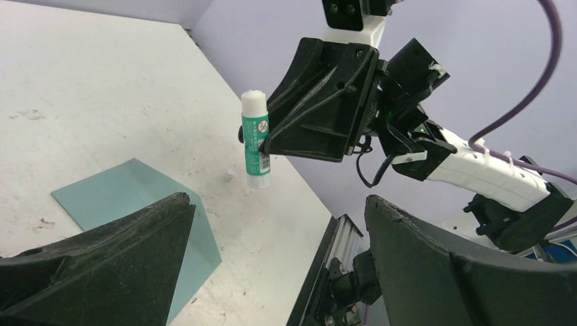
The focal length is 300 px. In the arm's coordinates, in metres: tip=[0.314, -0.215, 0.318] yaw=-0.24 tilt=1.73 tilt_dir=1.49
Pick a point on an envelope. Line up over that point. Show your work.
Envelope: pixel (129, 197)
Spot straight below the gripper: below the image
Gap right in the image: about -0.023 m
Gap up in the image: about 0.201 m
Image right, in the arm's axes = (cos(yaw), sin(yaw)) = (cos(-0.24), sin(-0.24)) = (0.971, -0.238)
Image up, in the arm's axes = (-sin(yaw), cos(yaw)) = (0.238, 0.971)
Move = gap right * image right + gap up * image up = -0.023 * (0.971, -0.238) + 0.201 * (0.238, 0.971) = (0.026, 0.201) m
New position = tip + move = (0.314, -0.215) + (0.026, 0.201) = (0.340, -0.014) m
Length of the move = sqrt(0.026^2 + 0.201^2) = 0.203 m
Lined up to begin with (within 0.02 m)? 0.203 >= 0.02, so no
